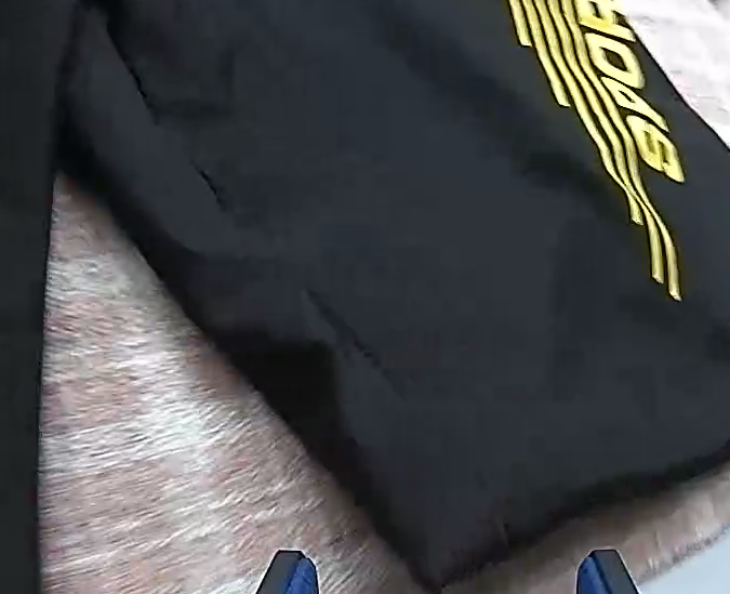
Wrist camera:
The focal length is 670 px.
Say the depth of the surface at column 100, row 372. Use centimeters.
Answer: 15.0 centimeters
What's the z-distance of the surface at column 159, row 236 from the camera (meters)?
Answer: 0.163 meters
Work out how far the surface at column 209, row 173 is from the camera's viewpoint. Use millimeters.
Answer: 173 millimeters
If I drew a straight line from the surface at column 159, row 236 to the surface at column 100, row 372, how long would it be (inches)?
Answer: 1.4 inches
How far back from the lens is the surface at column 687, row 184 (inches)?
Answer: 9.8 inches
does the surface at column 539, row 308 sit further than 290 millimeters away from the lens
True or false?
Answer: False
